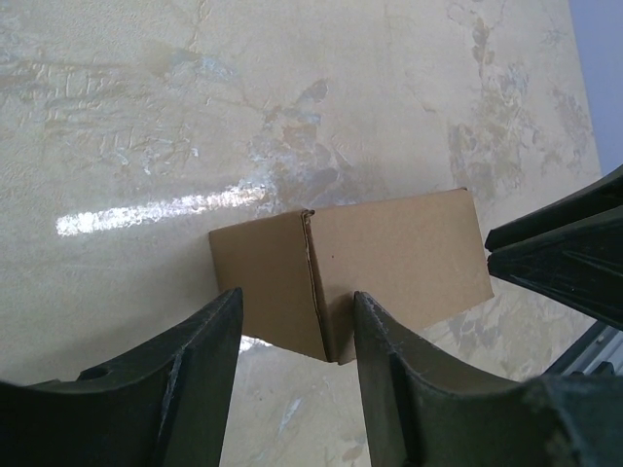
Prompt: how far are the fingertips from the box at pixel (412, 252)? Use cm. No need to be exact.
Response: 6

